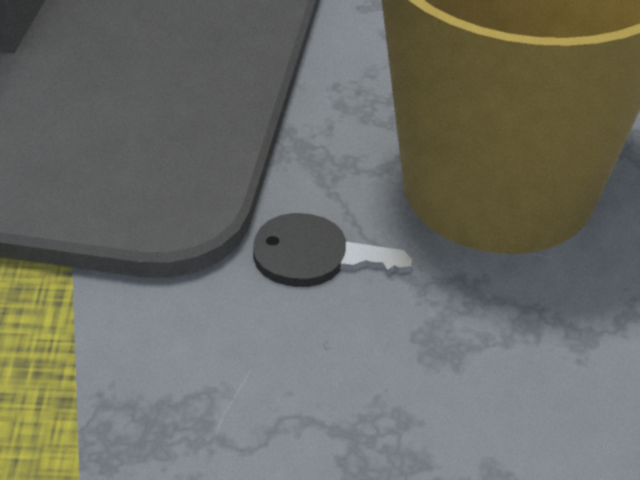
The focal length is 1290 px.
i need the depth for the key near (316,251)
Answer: 14.5 inches
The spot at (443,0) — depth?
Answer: 14.9 inches
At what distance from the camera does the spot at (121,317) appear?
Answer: 13.9 inches
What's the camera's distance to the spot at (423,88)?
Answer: 13.3 inches
